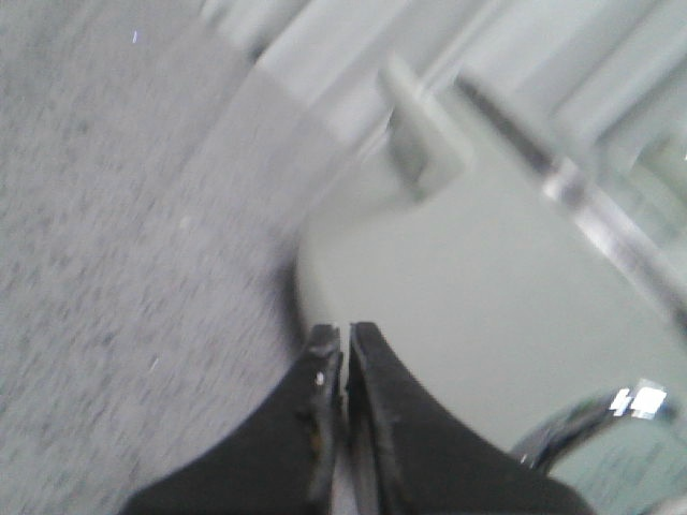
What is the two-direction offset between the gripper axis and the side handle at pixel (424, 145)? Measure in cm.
right 3.5, then up 3.1
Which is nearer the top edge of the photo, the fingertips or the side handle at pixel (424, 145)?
the side handle at pixel (424, 145)
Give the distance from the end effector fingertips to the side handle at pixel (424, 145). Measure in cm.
12.7
